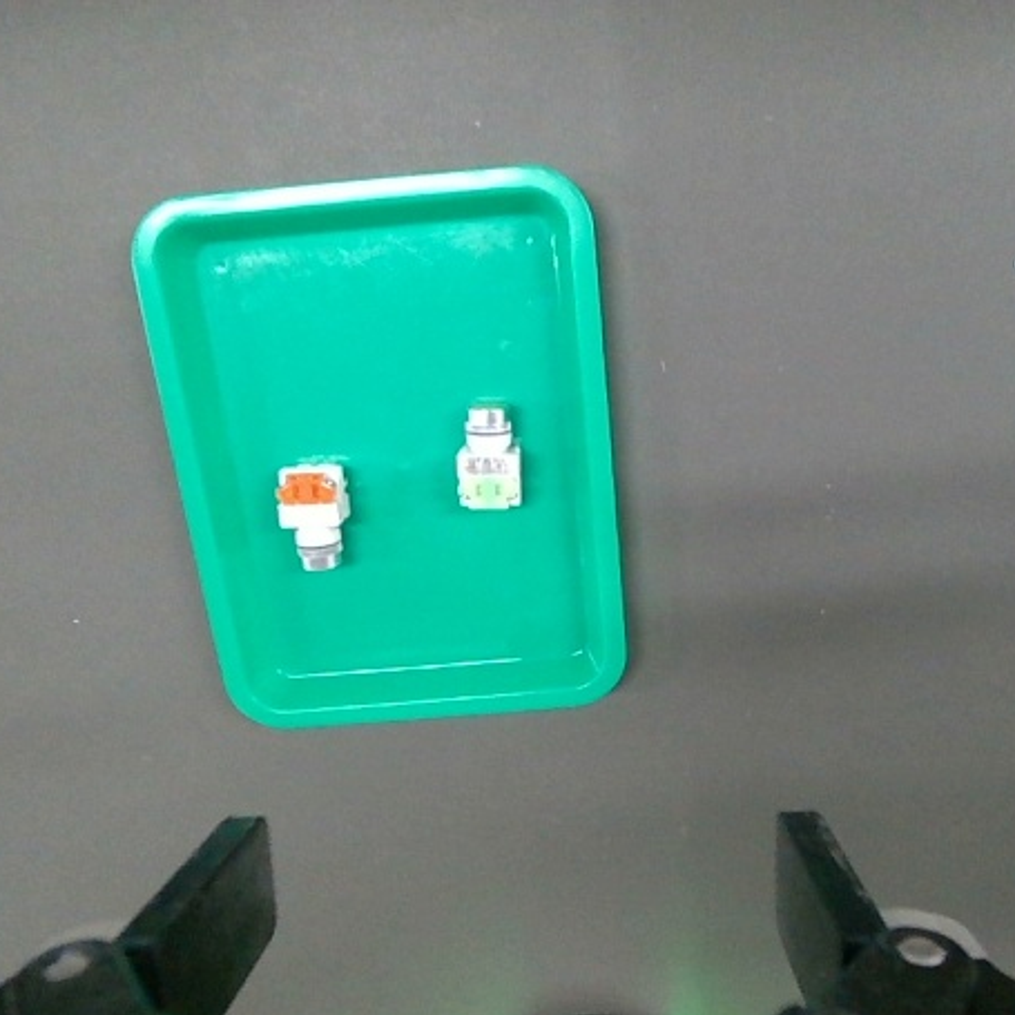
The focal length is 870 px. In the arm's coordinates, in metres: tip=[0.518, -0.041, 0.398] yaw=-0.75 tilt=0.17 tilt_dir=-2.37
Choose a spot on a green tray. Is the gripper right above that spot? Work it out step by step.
Green tray: at (331, 322)
Going straight down, the gripper lands at: (570, 483)
Offset right in the picture ~ -0.144 m
Offset up in the picture ~ 0.102 m
Picture right, in the arm's axes = (cos(yaw), sin(yaw)) = (cos(-0.75), sin(-0.75)) = (0.732, -0.682)
Picture up, in the arm's axes = (-sin(yaw), cos(yaw)) = (0.682, 0.732)
Move = offset right * picture right + offset up * picture up = -0.144 * (0.732, -0.682) + 0.102 * (0.682, 0.732) = (-0.036, 0.173) m
Target = tip + move = (0.518, -0.041) + (-0.036, 0.173) = (0.482, 0.132) m
Length of the move = sqrt((-0.036)**2 + 0.173**2) = 0.177 m
Lined up (within 0.02 m)? 0.177 >= 0.02, so no
